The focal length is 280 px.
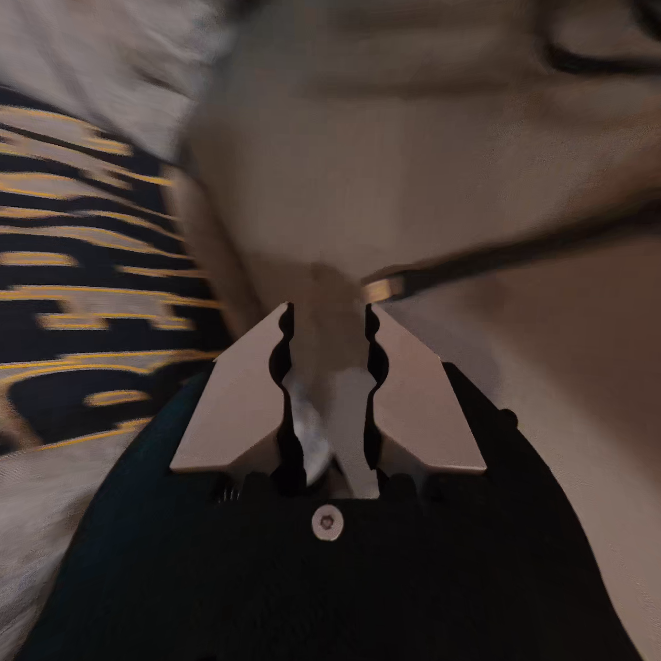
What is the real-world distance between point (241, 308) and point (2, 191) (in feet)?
0.526

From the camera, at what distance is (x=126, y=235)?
20.7 centimetres

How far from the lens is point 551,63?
4.83 inches

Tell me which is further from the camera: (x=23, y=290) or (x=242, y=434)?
(x=23, y=290)

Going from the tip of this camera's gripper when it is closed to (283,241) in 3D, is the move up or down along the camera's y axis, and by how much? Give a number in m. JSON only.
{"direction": "up", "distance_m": 0.050}

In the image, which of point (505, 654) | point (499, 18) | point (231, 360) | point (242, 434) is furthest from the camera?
point (499, 18)

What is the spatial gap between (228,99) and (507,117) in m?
0.197

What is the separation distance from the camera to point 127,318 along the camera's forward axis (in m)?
0.177

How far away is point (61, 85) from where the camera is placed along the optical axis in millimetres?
217

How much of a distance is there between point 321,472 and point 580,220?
19.8cm

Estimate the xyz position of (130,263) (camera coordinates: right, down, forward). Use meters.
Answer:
(-0.142, -0.047, 0.197)

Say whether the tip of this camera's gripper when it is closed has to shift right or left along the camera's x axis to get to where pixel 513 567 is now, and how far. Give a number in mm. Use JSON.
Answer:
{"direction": "right", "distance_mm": 30}

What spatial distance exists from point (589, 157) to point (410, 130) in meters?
0.083

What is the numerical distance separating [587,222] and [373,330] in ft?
0.339

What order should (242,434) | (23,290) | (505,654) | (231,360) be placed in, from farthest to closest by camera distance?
(23,290) → (231,360) → (242,434) → (505,654)

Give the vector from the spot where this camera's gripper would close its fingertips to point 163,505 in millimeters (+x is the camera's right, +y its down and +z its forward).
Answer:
(-34, 49, -97)

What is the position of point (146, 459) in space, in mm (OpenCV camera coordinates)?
(-43, 30, 65)

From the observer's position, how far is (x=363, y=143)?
0.166 m

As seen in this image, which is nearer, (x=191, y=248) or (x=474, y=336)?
(x=474, y=336)

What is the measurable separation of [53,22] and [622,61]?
1.129 feet

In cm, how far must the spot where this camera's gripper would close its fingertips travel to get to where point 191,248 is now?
16.1

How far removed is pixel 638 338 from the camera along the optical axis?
0.114 meters

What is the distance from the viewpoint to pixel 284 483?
0.176 metres

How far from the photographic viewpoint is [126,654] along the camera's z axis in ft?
0.122

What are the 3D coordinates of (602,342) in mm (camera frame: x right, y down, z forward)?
(117, 5, 119)

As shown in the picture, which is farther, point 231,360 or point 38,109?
point 38,109

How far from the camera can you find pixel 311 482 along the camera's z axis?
18.8 centimetres
